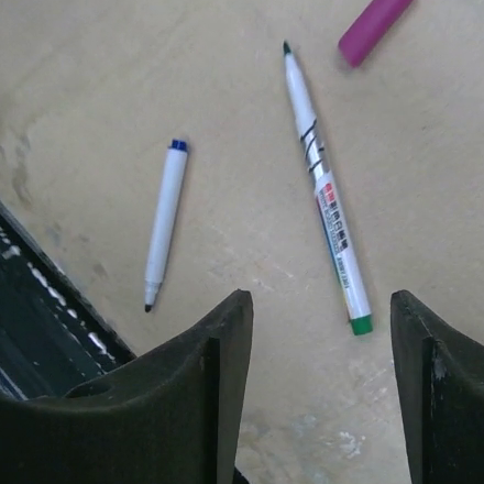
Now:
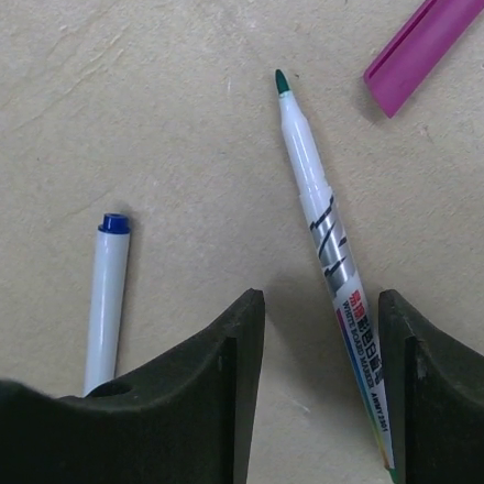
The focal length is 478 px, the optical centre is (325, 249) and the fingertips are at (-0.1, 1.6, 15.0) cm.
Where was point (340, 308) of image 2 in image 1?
[317, 195]
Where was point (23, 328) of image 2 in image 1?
[114, 224]
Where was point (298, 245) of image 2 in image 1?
[295, 159]
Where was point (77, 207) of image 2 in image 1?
[157, 139]
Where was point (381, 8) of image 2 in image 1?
[352, 1]
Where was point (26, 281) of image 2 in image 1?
[120, 191]
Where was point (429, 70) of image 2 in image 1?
[379, 39]
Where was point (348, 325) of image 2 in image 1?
[322, 206]
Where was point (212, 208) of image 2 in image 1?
[241, 136]
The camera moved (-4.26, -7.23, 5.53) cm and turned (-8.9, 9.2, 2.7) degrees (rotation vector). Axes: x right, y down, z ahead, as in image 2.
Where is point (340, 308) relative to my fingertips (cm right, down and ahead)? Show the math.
Match in image 1: (317, 195)
Lens distortion: small
Without the rotation = (317, 195) rotated by (8.9, -9.2, -2.7) degrees = (233, 118)
Shift in y = 118 − 308 = -190 px
Pixels from centre = 118 − 249 = -131 px
Depth = (focal length × move down − pixels from centre × move ahead) / shift = (478 × (-7.23) − (-131) × 5.53) / (-190) = (-3455.94 − (-724.43)) / (-190) = -2731.51 / (-190) = 14.4 cm
Right of the camera = (x − centre x) × depth / focal length = (340 − 325) × 14.4 / 478 = 0.5 cm
Down from the camera = (y − centre y) × depth / focal length = (308 − 249) × 14.4 / 478 = 1.8 cm
From the fingertips = (right, down, depth) − fingertips = (0.5, 1.8, 14.4) − (-0.1, 1.6, 15.0) = (0.6, 0.2, -0.6) cm
Between the fingers? yes
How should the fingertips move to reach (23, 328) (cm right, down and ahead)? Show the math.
Match in image 1: (114, 224)
Lens distortion: small
Without the rotation = (114, 224) rotated by (8.9, -9.2, -2.7) degrees = (6, 155)
Shift in y = 155 − 328 = -173 px
Pixels from centre = 155 − 249 = -94 px
Depth = (focal length × move down − pixels from centre × move ahead) / shift = (478 × (-7.23) − (-94) × 5.53) / (-173) = (-3455.94 − (-519.82)) / (-173) = -2936.12 / (-173) = 17.0 cm
Right of the camera ≈ -10.9 cm
Down from the camera ≈ 2.8 cm
From the fingertips = (right, down, depth) − fingertips = (-10.9, 2.8, 17.0) − (-0.1, 1.6, 15.0) = (-10.8, 1.2, 2.0) cm
Between the fingers? no
